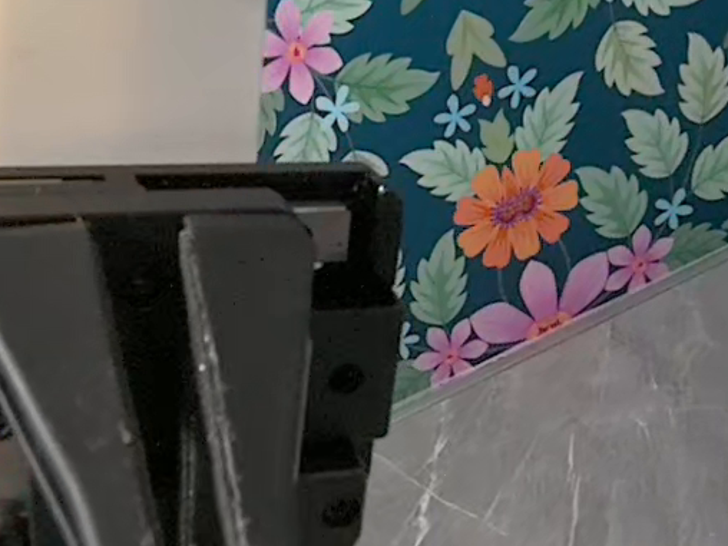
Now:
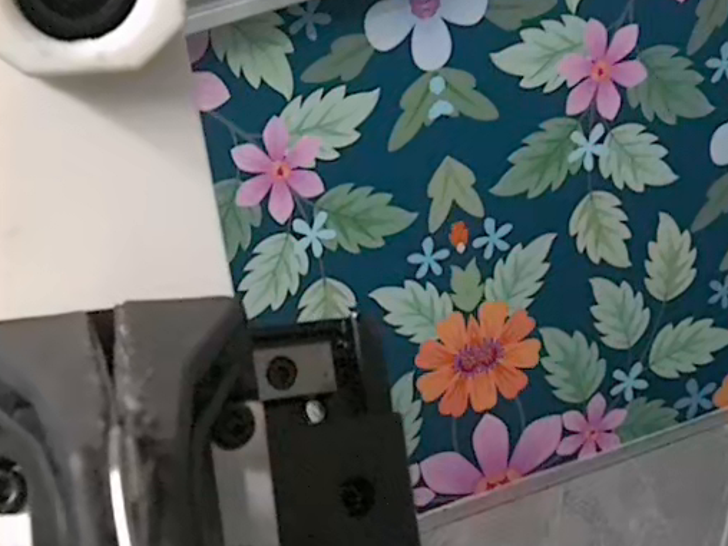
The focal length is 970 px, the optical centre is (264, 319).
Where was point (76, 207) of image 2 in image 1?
moved
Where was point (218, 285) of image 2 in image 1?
moved
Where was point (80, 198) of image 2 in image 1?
moved
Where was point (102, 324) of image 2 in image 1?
moved
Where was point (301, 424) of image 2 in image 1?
moved
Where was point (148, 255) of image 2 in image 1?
moved
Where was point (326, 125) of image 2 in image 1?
out of view
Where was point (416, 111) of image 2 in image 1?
out of view
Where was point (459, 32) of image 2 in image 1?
out of view
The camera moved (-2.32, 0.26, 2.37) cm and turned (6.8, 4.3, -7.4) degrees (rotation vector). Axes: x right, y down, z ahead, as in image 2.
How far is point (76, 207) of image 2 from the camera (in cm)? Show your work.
In image 1: it moved, so can't triangulate
Depth ≈ 16.9 cm
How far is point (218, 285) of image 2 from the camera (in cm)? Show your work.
In image 1: it moved, so can't triangulate
Depth ≈ 16.7 cm
